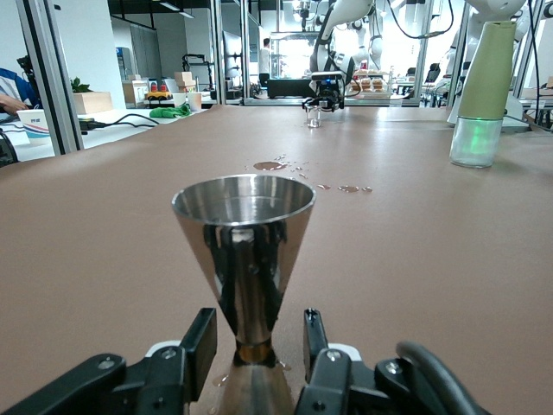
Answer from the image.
I need the actual distance from the spot at <20, 324> to the spot at <260, 332>, not the on-screen one.
=> Roughly 0.200 m
what depth is the spot at <348, 313> at
=> Roughly 0.235 m
is the spot at <20, 324> further away than 0.1 m from cam
True or false?
=> True
Could you estimate how far the spot at <260, 332> is from the camera?
=> Roughly 0.121 m
What's the z-distance of the spot at <463, 394> from the camera?
=> Roughly 0.086 m
